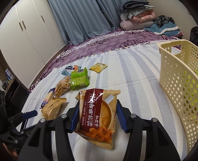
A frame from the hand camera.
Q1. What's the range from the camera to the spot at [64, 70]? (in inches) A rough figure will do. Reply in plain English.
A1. The camera sees the spot at [64, 70] at a depth of 15 inches.

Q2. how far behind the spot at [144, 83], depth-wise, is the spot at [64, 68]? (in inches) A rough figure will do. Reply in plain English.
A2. From the viewpoint, the spot at [64, 68] is farther than the spot at [144, 83] by approximately 19 inches.

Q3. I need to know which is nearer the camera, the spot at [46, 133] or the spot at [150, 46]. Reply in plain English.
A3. Of the spot at [46, 133] and the spot at [150, 46], the lower depth value goes to the spot at [46, 133].

